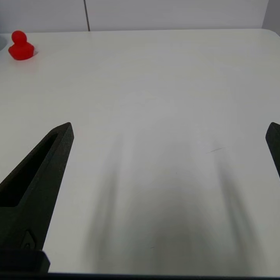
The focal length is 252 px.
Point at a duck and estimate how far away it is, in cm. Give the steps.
Position in the image: (21, 47)
Edges: (9, 53), (27, 41)
Size in pixels = sqrt((27 - 9)^2 + (53 - 41)^2) = 22 px
True size: about 3.8 cm
Distance from the camera = focal length * true size / size in pixels = 252 * 3.8 / 22 = 43.5 cm
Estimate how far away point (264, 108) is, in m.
0.327
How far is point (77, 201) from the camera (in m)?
0.224
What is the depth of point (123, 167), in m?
0.254
